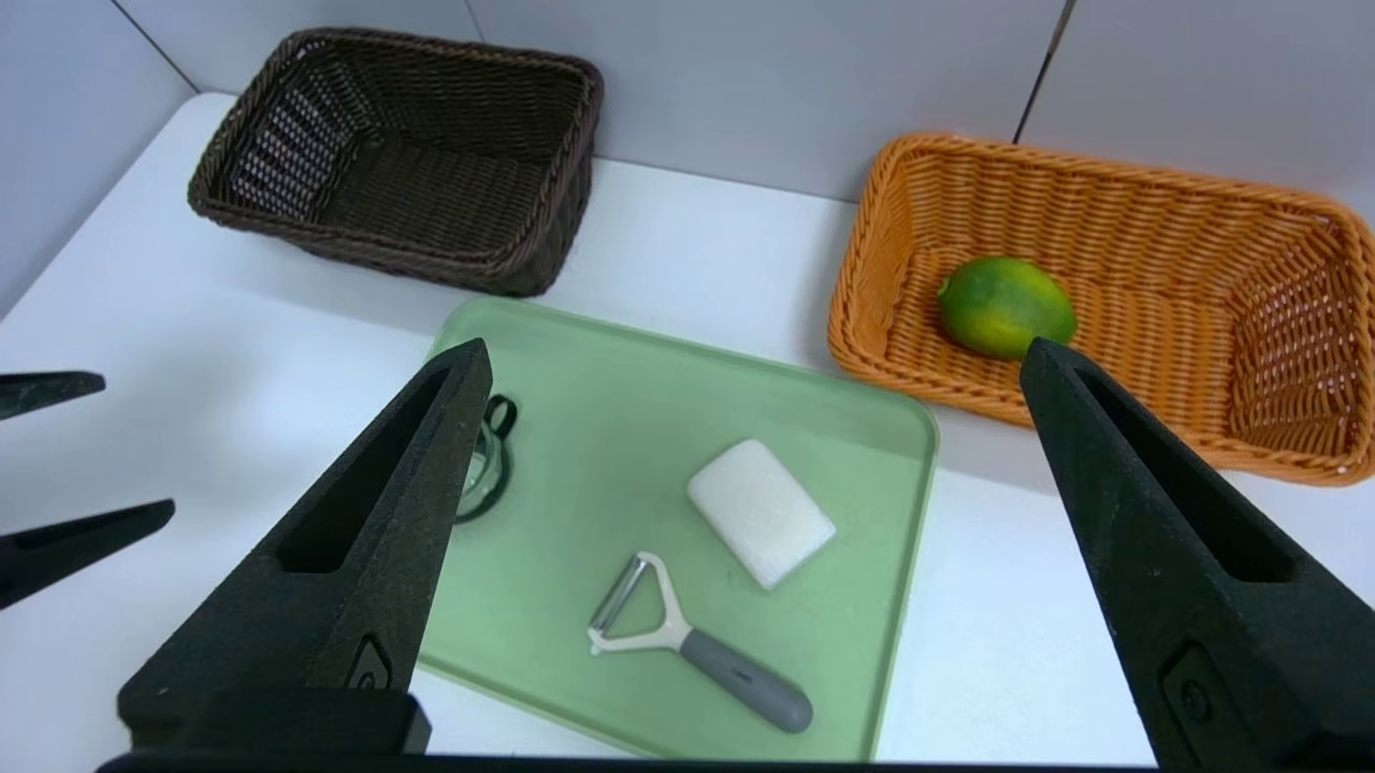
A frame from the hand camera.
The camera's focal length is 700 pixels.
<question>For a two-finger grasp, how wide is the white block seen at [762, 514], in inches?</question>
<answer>2.4 in</answer>
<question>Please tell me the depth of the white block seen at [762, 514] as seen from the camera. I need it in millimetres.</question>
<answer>441 mm</answer>
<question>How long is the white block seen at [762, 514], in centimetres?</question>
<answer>8.7 cm</answer>
